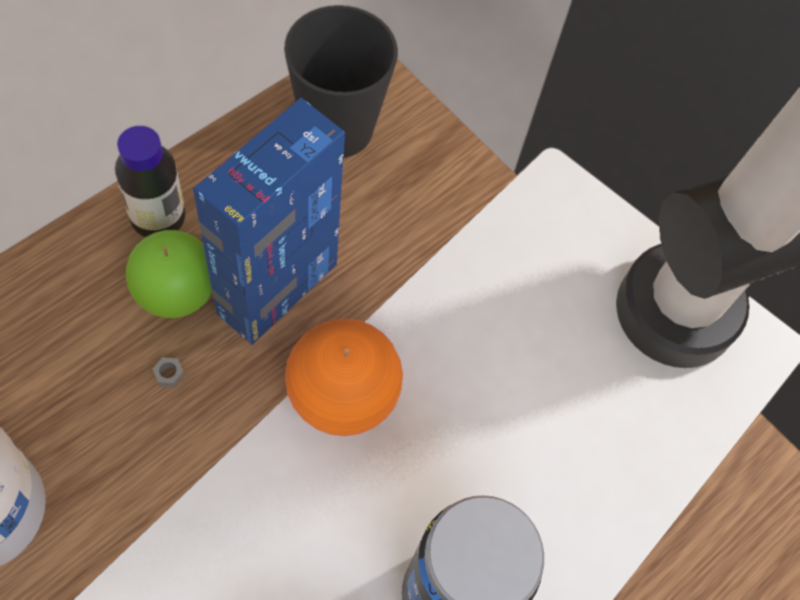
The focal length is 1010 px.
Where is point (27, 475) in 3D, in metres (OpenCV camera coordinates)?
(-0.241, 0.114, 0.657)

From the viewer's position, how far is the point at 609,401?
767mm

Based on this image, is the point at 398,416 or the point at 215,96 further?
the point at 215,96

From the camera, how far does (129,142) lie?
713 mm

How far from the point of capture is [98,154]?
1719 mm

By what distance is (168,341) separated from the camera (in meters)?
0.759

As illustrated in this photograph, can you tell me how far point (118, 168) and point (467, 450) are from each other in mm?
325

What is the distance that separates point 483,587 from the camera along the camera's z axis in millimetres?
561

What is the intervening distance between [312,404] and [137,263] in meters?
0.166

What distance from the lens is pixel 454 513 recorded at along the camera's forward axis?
57.8 cm

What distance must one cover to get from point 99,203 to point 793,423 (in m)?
0.978

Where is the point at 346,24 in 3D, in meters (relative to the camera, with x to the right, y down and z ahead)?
(-0.042, -0.215, 0.793)

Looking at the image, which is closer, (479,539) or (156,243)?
(479,539)

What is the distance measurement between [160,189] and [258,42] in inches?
46.56

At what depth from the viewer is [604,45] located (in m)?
1.211

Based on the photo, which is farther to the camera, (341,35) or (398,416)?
(341,35)

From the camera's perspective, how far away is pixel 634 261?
2.578 feet
